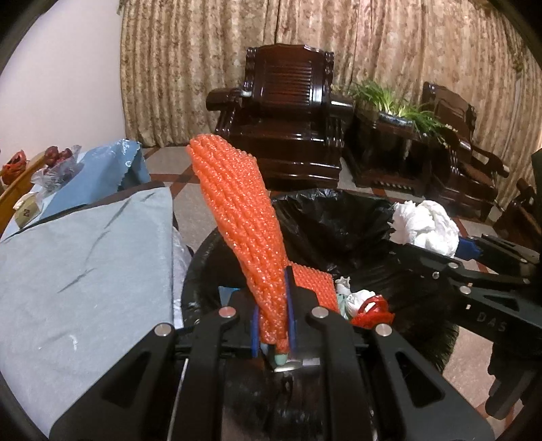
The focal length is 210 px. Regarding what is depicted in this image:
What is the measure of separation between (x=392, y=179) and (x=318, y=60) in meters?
1.102

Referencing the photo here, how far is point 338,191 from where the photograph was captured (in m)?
0.337

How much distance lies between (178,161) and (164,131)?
0.627 metres

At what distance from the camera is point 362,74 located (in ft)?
4.256

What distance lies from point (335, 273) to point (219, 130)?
1098 millimetres

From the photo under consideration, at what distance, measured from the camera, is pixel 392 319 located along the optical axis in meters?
0.220

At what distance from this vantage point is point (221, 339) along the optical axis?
0.065 m

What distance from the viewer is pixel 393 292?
273 mm

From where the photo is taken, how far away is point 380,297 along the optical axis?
0.247 m

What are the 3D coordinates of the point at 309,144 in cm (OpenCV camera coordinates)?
(20.1, -43.8, 109.9)

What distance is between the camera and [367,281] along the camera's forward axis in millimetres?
322

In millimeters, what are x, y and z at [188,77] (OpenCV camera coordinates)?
(-829, -1424, 1549)

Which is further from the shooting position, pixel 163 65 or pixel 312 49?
pixel 163 65

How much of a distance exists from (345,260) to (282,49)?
1.708 m

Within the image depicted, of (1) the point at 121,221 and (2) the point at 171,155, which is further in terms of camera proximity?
(2) the point at 171,155

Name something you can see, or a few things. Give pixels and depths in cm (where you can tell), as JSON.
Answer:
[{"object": "blue-grey cloth", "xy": [84, 256]}, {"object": "orange foam net", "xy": [237, 217]}, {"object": "dark wooden armchair", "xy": [288, 111], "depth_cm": 147.7}]

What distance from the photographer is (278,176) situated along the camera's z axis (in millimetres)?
1233
